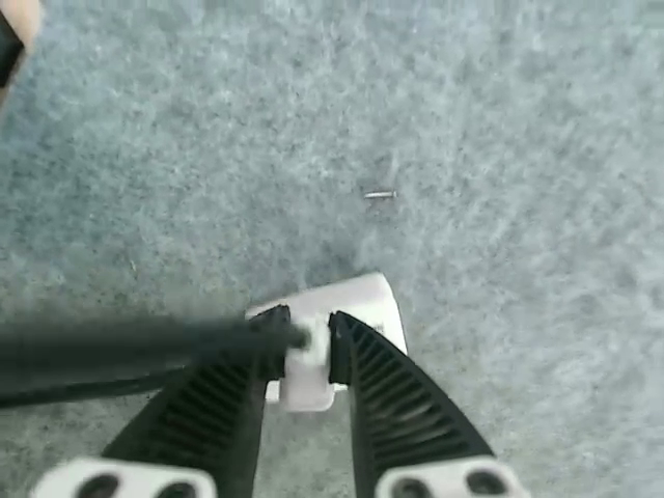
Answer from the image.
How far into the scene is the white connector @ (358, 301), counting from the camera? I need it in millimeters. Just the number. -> 148
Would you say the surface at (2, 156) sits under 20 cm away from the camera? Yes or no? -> yes
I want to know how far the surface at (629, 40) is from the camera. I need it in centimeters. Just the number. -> 13.8
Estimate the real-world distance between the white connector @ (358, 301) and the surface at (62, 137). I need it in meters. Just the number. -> 0.096
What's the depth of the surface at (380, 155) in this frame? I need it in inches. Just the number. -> 5.6
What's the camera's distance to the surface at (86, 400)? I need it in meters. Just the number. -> 0.156
